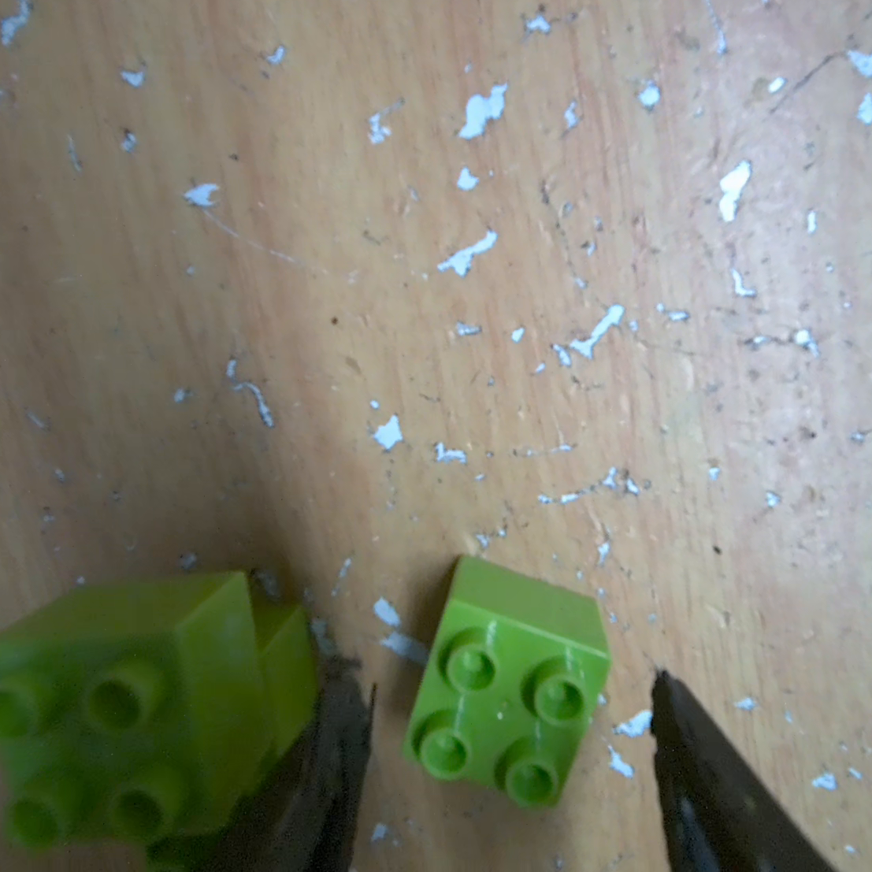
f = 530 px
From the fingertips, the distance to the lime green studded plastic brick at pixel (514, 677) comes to 0.6cm.
